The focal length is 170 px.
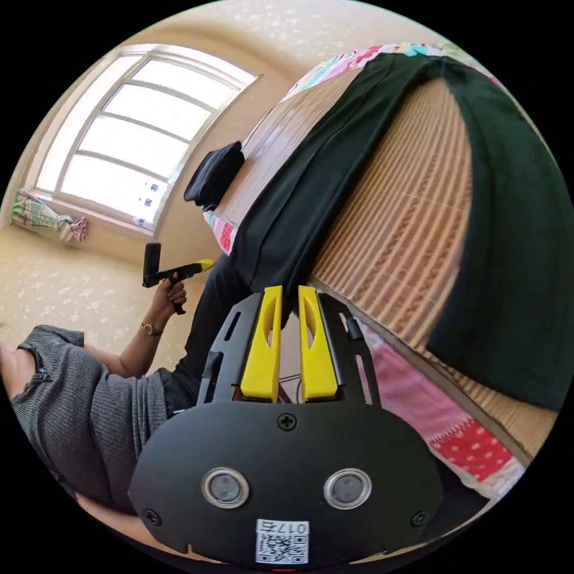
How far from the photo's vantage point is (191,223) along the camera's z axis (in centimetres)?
133.3

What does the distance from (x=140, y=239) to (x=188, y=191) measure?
0.92 m

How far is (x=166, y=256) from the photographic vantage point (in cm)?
135.8

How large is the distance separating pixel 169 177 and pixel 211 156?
2.893ft

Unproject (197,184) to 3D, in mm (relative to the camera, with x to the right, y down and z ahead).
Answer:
(-447, -542, 660)

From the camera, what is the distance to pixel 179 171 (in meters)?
1.04

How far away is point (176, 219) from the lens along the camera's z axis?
1.25 meters

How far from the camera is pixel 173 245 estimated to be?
4.407 feet

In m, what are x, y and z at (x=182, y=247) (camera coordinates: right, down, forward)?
(-1.015, -0.446, 1.401)

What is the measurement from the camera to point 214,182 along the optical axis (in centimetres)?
62.5

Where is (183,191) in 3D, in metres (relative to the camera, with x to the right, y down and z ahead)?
(-0.923, -0.899, 1.152)

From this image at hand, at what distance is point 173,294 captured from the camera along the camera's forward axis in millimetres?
372

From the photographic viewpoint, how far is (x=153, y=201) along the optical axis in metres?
1.12

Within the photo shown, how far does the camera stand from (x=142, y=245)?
117.5 centimetres
